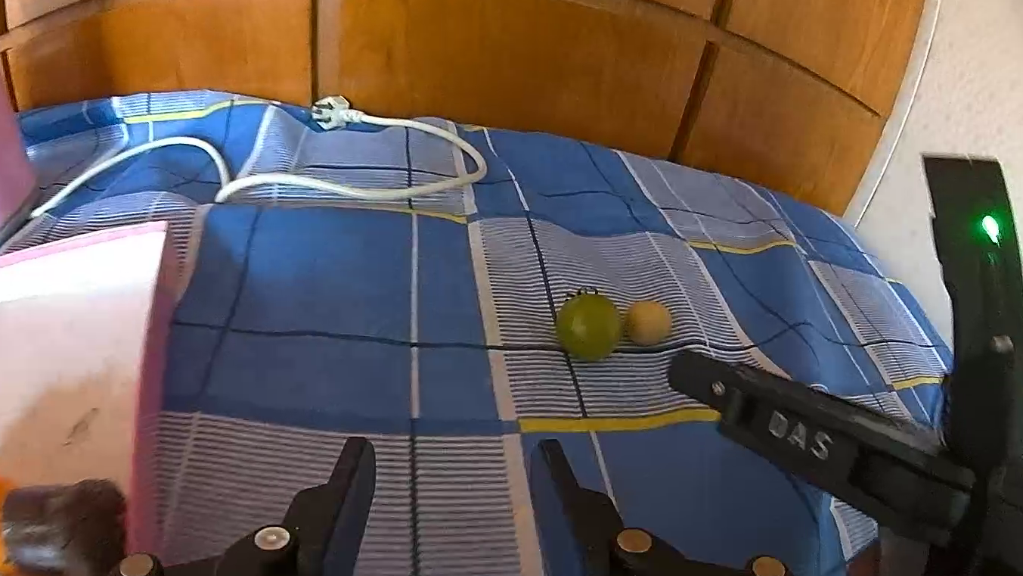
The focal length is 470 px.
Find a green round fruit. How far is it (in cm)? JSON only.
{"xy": [587, 321], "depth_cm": 21.8}
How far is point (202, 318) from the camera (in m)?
0.21
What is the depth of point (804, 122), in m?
0.42
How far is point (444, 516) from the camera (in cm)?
16.3
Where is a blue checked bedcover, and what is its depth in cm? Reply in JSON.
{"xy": [326, 317], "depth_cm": 22.4}
